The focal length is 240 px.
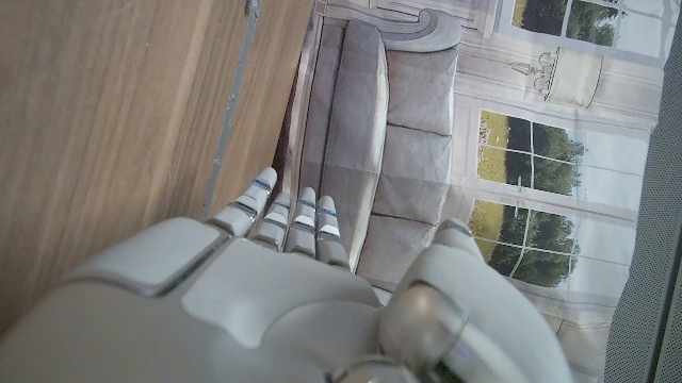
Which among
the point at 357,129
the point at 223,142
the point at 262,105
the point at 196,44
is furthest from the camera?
the point at 357,129

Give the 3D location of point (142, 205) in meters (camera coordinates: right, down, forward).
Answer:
(-0.136, 0.004, 0.159)

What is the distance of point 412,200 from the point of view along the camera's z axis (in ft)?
1.735

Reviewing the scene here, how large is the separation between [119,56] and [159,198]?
0.090 metres

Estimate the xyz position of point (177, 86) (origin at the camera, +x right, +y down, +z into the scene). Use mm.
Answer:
(-115, -72, 162)

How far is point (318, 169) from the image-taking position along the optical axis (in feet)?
1.697

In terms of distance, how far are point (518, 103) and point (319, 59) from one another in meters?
0.474

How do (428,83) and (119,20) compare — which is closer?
(119,20)

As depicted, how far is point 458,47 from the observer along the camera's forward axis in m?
0.548

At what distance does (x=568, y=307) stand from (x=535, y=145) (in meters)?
0.361

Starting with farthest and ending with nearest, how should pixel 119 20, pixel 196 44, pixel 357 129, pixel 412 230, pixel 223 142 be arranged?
pixel 412 230 > pixel 357 129 > pixel 223 142 > pixel 196 44 > pixel 119 20

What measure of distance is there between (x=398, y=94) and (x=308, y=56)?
0.211 meters

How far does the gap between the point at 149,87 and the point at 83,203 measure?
68mm

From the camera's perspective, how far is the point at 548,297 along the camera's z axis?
55.1cm

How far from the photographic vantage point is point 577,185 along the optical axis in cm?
54.6

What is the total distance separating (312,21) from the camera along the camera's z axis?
0.522 metres

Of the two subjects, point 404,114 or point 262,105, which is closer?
point 262,105

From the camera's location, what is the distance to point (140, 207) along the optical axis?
0.157 metres

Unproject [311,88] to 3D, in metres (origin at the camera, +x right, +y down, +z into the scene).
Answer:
(-0.072, -0.223, 0.514)

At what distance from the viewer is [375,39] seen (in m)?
0.534

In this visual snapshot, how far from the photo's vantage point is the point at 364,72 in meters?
0.528

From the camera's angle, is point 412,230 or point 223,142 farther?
point 412,230

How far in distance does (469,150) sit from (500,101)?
14.3 cm
